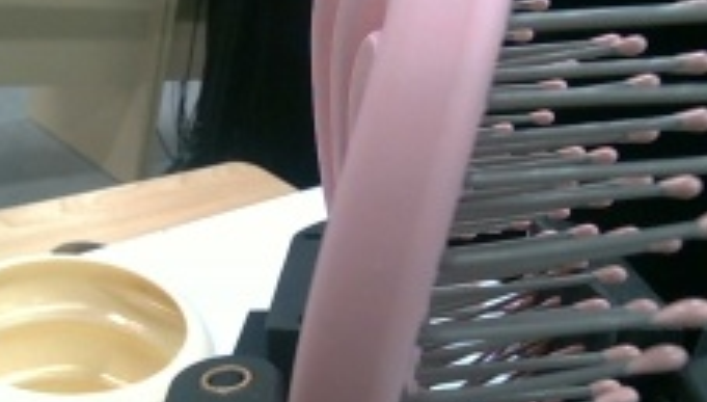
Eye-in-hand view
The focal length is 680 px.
Tell me the distance from the viewpoint to the pink brush at (x=400, y=282). No need to be exact.
Answer: 55 millimetres.
Report the depth value at the cream cup at (x=48, y=356). No need to be exact.
Answer: 267 millimetres.
Which is the more distant of pixel (x=7, y=216) and pixel (x=281, y=107)?
Answer: Pixel (x=281, y=107).
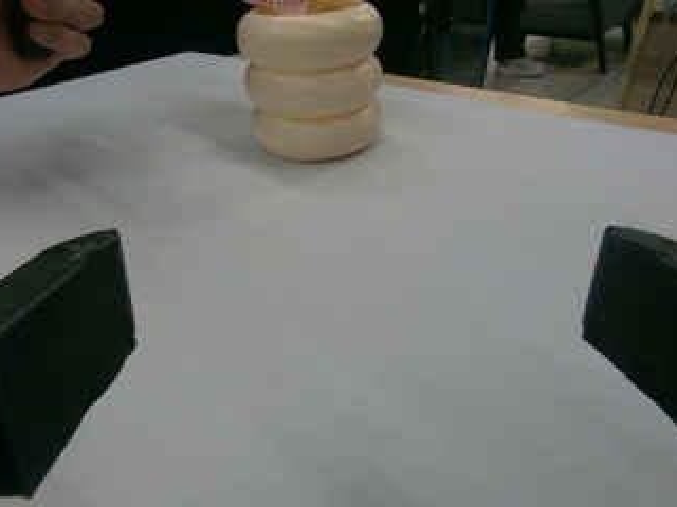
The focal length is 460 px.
Tell me the distance from the viewpoint to the holder at (x=312, y=79). No need to be exact.
Answer: 305 millimetres.
Report the depth value at pixel (x=155, y=398). No need to be exact.
Answer: 174 millimetres.
Which is the more distant of pixel (x=151, y=231) and pixel (x=248, y=330)?
Answer: Pixel (x=151, y=231).
